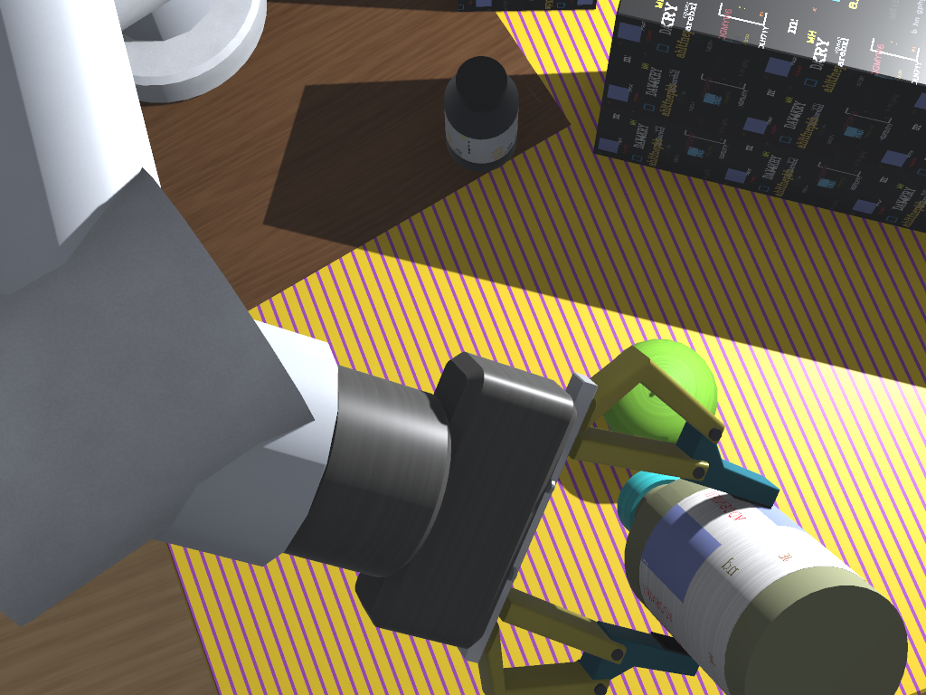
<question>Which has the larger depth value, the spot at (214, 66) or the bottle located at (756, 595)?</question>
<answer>The spot at (214, 66)</answer>
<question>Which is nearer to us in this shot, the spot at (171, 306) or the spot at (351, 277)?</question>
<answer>The spot at (171, 306)</answer>
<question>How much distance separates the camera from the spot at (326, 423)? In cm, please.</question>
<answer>55.0 cm</answer>
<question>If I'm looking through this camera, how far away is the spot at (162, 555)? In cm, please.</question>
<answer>166.9 cm</answer>
